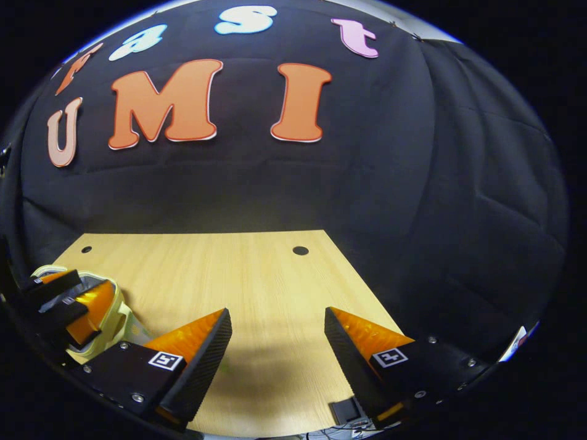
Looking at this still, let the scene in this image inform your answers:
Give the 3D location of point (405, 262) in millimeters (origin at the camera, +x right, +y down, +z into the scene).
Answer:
(449, 183, 685)

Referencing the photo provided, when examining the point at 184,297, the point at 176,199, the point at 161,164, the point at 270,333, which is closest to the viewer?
the point at 270,333

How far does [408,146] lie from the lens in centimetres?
55.8

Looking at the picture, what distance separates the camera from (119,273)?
0.39 m

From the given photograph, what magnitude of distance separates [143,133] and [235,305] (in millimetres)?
602

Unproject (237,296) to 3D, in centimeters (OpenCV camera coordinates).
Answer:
(-12.6, 20.1, 41.7)

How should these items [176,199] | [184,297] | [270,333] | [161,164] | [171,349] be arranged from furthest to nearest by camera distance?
[176,199] > [161,164] > [184,297] > [270,333] > [171,349]

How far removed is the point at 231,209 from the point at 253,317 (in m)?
0.41

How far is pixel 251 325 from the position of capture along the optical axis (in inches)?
13.42

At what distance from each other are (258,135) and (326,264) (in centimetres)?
47.3

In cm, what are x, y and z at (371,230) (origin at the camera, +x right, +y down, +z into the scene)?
(31.8, 4.5, 76.4)

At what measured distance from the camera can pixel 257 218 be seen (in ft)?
2.26

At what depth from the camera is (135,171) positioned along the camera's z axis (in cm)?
46.9

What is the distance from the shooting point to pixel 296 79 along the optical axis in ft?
1.47

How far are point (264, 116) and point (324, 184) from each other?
1.074ft

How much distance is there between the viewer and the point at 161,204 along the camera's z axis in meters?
0.56

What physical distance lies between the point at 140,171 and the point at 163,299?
44.9 cm

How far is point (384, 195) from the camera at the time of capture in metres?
0.68

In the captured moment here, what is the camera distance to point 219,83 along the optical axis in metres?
0.40

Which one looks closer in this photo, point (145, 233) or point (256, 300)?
point (256, 300)

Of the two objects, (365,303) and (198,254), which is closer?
(365,303)

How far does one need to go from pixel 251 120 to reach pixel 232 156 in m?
0.14

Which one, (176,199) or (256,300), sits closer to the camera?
(256,300)
